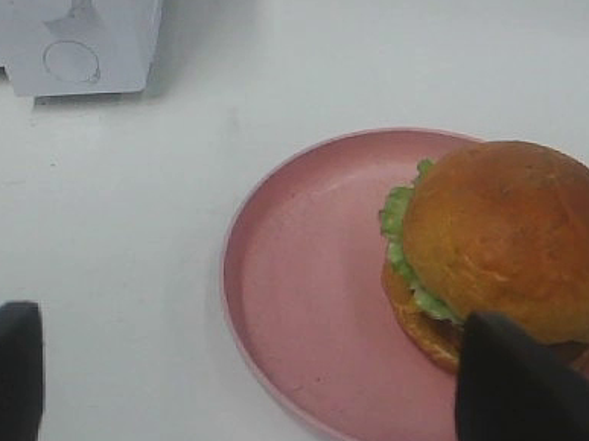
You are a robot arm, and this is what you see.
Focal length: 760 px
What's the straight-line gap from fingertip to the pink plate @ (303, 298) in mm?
about 295 millimetres

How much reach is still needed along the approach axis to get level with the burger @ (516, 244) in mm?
about 187 millimetres

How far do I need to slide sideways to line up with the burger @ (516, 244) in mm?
right by 114 millimetres

